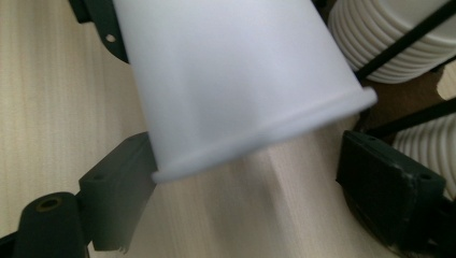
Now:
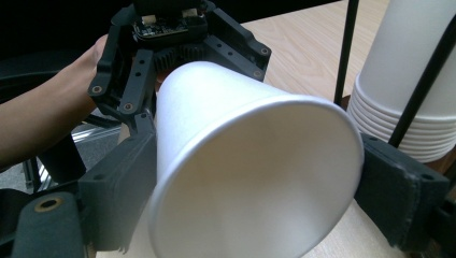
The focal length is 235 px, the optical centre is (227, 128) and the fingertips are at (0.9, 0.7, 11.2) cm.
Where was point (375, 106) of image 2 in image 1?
[383, 10]
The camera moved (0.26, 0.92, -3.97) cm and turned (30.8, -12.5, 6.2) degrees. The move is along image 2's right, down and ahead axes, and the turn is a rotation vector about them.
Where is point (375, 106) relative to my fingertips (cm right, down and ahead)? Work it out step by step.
In image 1: (383, 10)
Lens distortion: small
Without the rotation = (383, 10) rotated by (-30.8, 12.5, -6.2) degrees = (432, 119)
Disparity in x = 432 - 375 = 57 px
Pixels from centre = 432 - 227 = 205 px
Depth = (focal length * move right - pixels from centre * move ahead) / disparity = (235 * 0.26 - 205 * (-3.97)) / 57 = (61.1 - (-813.85)) / 57 = 874.95 / 57 = 15.4 cm
Right of the camera = (x - centre x) * depth / focal length = (375 - 227) * 15.4 / 235 = 9.7 cm
Down from the camera = (y - centre y) * depth / focal length = (106 - 128) * 15.4 / 235 = -1.4 cm
Offset = (right, down, depth) - fingertips = (9.7, -1.4, 15.4) - (0.9, 0.7, 11.2) = (8.8, -2.1, 4.2) cm
Would closing now pinch that exact spot? no
